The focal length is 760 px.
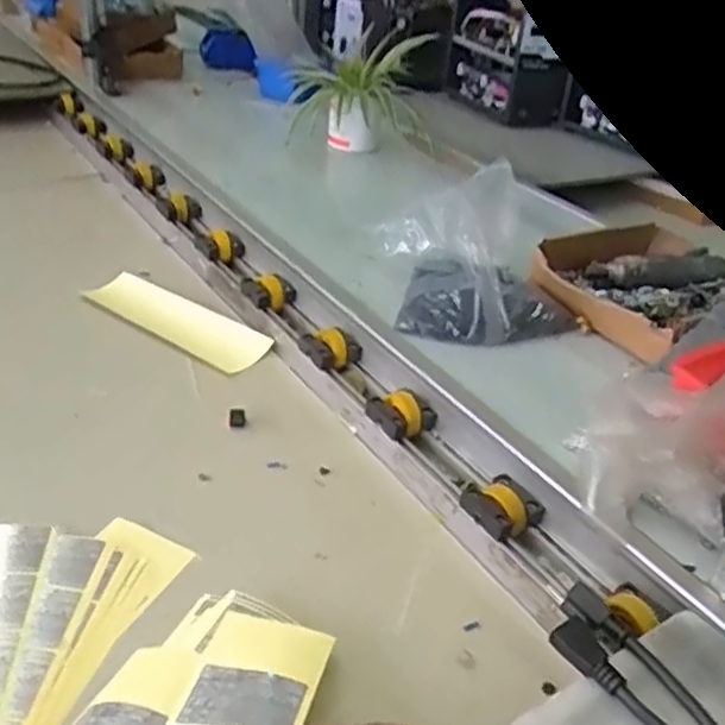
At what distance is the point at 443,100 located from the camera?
1.97m

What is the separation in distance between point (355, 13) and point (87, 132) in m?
0.88

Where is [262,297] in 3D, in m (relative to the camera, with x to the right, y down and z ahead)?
(-0.127, -0.082, 0.968)

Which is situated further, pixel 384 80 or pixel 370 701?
pixel 384 80

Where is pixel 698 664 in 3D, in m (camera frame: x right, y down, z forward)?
(0.223, 0.201, 0.508)

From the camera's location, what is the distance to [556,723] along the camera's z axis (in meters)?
0.47

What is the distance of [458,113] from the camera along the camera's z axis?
1.96 m

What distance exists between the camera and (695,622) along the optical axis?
21.21 inches

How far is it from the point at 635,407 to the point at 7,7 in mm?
2495

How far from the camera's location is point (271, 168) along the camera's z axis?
1.44 metres

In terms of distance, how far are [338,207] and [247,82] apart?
542mm

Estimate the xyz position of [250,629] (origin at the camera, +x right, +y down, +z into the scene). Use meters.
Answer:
(-0.083, 0.198, 0.567)

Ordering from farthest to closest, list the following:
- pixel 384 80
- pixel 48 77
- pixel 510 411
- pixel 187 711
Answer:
pixel 48 77, pixel 384 80, pixel 510 411, pixel 187 711

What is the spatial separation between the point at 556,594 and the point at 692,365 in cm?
22.6

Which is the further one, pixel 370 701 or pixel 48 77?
pixel 48 77

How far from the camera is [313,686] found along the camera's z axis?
517 mm

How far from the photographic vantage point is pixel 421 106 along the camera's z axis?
6.556 feet

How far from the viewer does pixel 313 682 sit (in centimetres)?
51.8

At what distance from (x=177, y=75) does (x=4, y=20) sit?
0.97m

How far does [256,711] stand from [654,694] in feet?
0.84

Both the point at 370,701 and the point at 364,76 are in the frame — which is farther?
the point at 364,76

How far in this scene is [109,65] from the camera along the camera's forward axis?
1614 mm

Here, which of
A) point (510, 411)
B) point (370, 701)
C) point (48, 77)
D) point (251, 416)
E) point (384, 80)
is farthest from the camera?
point (48, 77)
